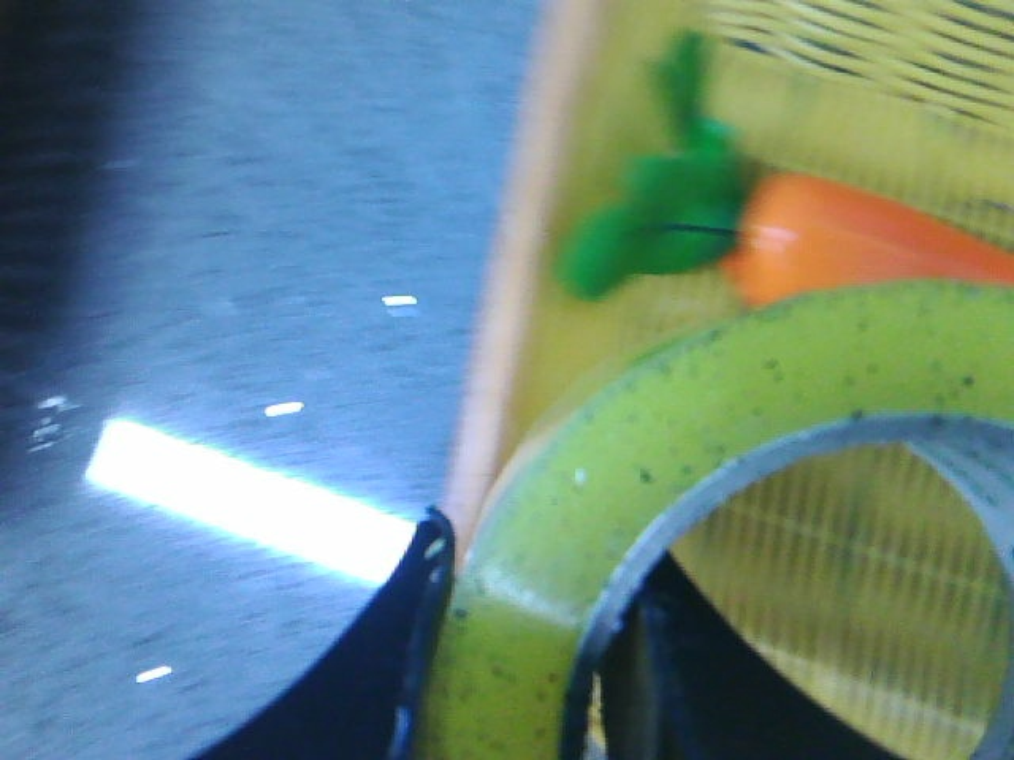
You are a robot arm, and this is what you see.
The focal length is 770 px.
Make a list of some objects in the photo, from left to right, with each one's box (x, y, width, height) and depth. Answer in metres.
yellow plastic basket: [445, 0, 569, 760]; 0.239 m
orange toy carrot: [721, 174, 293, 132]; 0.207 m

